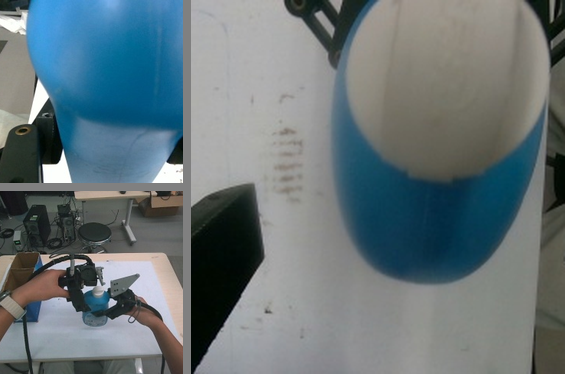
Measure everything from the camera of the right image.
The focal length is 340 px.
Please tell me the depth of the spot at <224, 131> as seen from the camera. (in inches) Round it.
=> about 13 in
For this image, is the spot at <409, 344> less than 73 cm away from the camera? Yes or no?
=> yes
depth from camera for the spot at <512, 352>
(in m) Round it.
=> about 0.31 m
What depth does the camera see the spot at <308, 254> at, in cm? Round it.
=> about 33 cm
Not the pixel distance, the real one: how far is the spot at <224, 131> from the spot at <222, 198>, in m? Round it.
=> about 0.28 m
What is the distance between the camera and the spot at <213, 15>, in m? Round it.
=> about 0.33 m
